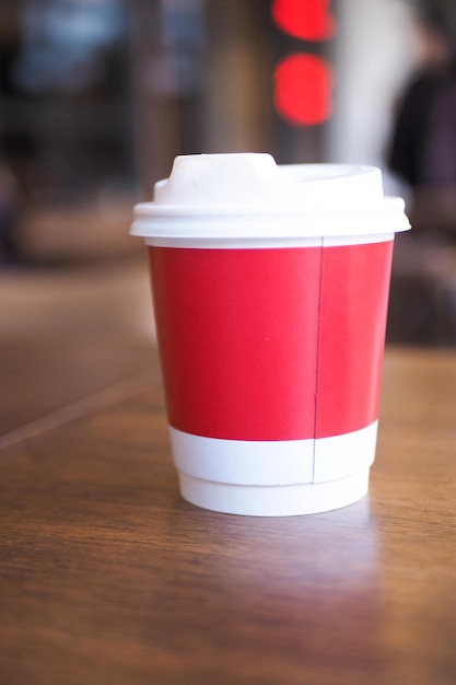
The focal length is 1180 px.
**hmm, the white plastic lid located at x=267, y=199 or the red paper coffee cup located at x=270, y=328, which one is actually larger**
The red paper coffee cup is physically larger.

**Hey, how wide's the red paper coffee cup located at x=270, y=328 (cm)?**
Maybe 7.2cm.

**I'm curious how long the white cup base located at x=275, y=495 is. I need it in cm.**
I make the white cup base located at x=275, y=495 about 5.9cm.

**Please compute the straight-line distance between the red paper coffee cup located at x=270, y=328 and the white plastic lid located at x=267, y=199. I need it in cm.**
Estimated: 4.1cm.

